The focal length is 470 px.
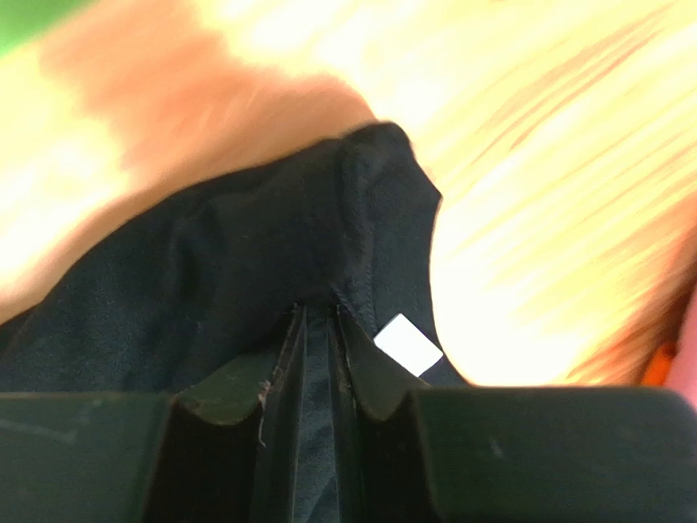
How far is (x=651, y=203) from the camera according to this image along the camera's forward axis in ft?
0.59

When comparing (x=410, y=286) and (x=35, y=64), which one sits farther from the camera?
(x=410, y=286)

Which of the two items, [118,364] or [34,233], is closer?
[34,233]

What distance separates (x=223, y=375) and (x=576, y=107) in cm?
13.2

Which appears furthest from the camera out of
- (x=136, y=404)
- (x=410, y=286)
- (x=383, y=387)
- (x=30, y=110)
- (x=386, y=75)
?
(x=410, y=286)

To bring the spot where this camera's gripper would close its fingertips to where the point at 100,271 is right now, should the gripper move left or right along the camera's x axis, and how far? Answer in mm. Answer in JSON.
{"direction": "left", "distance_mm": 57}

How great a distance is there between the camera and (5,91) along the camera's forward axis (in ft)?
0.32

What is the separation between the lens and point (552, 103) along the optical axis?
5.72 inches

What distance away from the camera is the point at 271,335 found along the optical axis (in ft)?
0.37

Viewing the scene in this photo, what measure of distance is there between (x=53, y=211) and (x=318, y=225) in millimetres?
70

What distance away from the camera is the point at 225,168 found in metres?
0.12

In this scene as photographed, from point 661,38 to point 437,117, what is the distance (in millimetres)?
74

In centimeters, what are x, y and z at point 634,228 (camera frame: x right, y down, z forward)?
(10.7, -1.2, 18.3)

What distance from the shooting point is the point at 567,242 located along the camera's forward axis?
17.6cm

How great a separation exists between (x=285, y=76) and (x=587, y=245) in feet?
0.42

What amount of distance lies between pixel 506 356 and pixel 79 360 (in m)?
0.16

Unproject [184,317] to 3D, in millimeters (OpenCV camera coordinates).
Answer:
(-50, 17, 138)

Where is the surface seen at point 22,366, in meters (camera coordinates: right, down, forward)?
(-0.093, 0.030, 0.126)

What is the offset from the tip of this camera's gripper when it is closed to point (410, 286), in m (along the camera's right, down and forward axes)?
(0.032, -0.008, 0.008)

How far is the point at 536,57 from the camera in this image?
0.447 feet

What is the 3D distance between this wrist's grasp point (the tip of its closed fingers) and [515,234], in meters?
0.08

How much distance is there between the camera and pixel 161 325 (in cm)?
13.7

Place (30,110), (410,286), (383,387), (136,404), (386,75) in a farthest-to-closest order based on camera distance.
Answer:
(410,286) > (386,75) > (30,110) > (383,387) > (136,404)

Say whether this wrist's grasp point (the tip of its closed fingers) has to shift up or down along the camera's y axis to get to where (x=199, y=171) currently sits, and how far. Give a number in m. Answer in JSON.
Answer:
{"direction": "up", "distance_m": 0.040}

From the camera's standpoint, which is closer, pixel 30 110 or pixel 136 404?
pixel 136 404

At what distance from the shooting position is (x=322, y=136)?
0.13m
